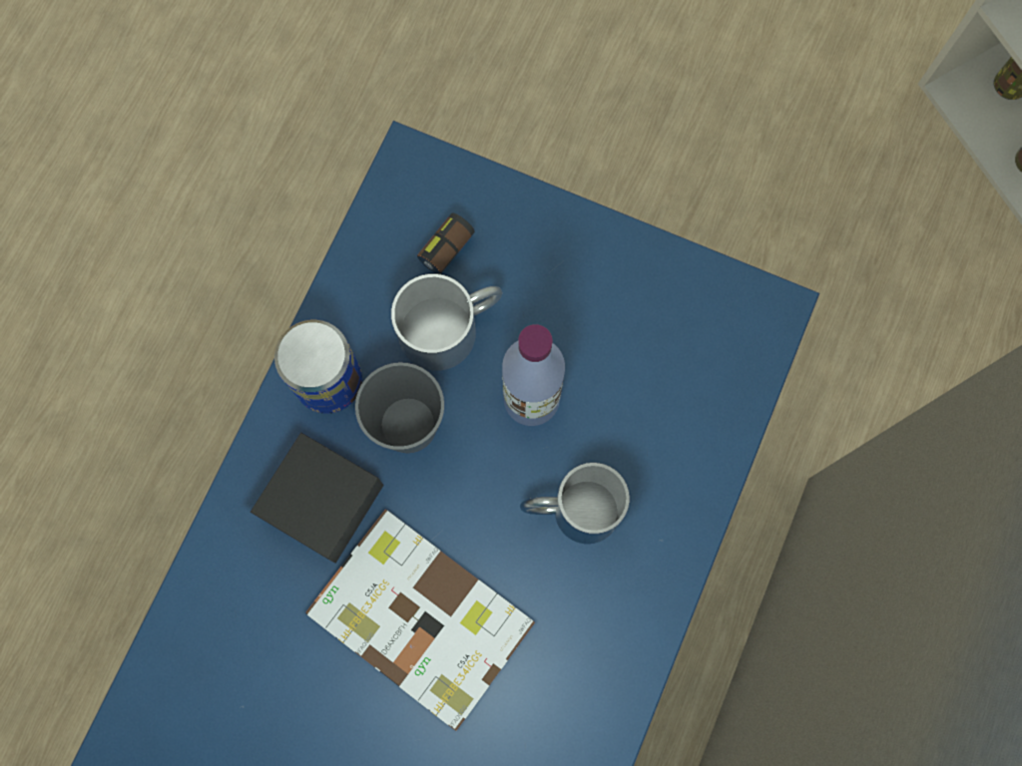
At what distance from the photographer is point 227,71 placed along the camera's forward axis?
229.1cm

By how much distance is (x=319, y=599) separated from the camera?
1.190 metres

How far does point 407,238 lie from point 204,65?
1.198 meters

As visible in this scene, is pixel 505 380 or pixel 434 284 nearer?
pixel 505 380

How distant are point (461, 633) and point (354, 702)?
129 millimetres

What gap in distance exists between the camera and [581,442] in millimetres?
1246

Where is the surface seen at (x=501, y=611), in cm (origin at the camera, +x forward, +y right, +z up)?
(118.7, -1.0, -23.1)

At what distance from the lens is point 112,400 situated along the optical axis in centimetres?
213.9

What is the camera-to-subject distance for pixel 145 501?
6.875 ft

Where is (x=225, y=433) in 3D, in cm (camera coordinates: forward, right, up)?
(212.4, -51.7, -9.1)

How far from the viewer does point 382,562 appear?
1199 millimetres

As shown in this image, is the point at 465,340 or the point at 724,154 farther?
the point at 724,154

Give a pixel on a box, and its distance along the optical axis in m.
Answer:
[317, 498], 1.181 m

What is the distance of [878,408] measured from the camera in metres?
2.131

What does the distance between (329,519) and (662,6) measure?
4.993ft

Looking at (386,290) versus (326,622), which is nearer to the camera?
(326,622)

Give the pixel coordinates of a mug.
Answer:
(438, 320)

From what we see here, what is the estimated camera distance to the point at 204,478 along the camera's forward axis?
6.906 feet

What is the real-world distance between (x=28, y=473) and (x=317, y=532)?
3.779 feet
